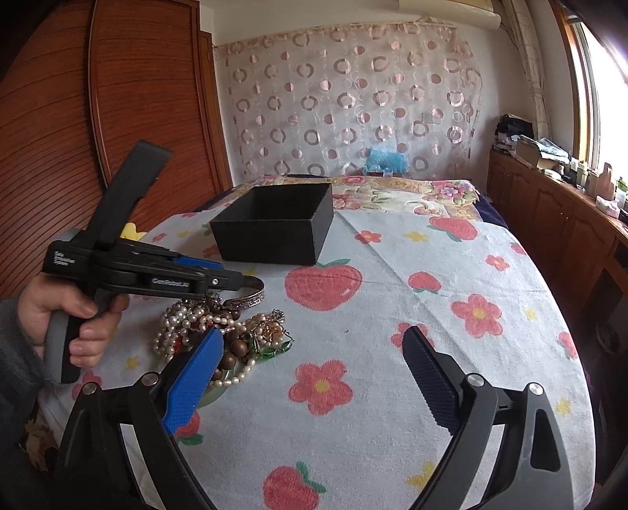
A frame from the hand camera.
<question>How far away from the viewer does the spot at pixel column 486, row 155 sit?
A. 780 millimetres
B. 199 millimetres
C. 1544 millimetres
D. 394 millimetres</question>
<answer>C</answer>
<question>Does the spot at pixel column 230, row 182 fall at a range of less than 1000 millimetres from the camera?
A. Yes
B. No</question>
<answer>B</answer>
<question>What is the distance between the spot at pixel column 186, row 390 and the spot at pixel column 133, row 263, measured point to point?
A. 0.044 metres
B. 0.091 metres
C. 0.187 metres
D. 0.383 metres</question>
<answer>B</answer>
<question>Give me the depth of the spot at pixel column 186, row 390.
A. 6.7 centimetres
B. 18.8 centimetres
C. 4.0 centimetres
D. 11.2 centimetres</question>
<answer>A</answer>
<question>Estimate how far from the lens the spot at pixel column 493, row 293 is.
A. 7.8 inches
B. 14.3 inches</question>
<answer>A</answer>
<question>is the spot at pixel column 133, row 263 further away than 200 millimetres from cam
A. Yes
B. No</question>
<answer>B</answer>
